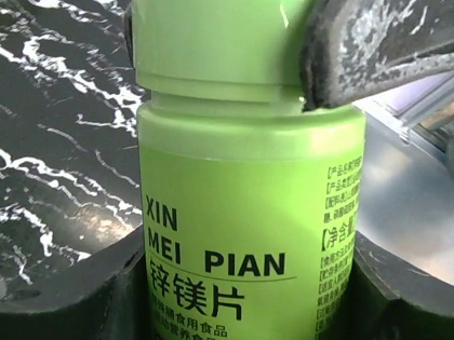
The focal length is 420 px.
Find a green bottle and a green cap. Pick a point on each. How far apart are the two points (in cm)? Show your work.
Green bottle: at (250, 177), depth ≈ 7.1 cm
Green cap: at (212, 41), depth ≈ 6.5 cm
Offset across the image ≈ 2.2 cm
Depth offset = 7.1 − 6.5 = 0.6 cm
Distance = √(offset across the image² + depth offset²) = √(2.2² + 0.6²) = 2.3 cm
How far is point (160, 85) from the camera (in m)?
0.072
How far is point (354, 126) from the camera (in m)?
0.078
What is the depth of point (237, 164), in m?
0.070
